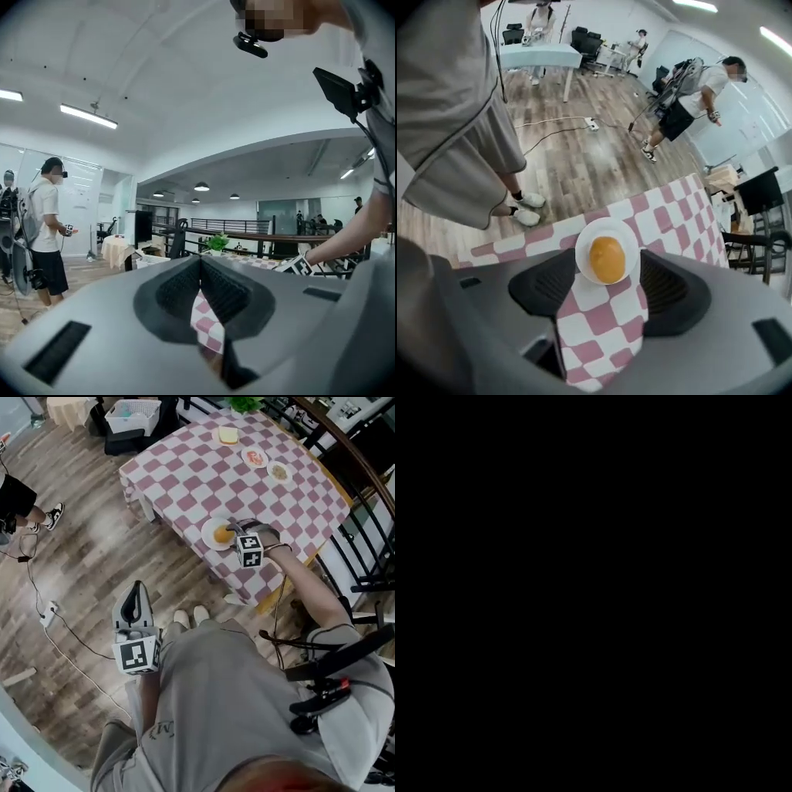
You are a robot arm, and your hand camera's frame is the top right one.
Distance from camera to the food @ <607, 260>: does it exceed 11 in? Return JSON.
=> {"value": false}
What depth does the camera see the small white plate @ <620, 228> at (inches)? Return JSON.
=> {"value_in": 11.0}
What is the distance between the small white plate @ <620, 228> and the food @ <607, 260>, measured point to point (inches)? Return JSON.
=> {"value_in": 3.8}
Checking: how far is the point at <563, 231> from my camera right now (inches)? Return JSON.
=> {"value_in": 9.9}
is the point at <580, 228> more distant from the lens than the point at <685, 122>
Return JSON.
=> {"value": false}
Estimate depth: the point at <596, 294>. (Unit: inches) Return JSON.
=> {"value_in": 8.8}
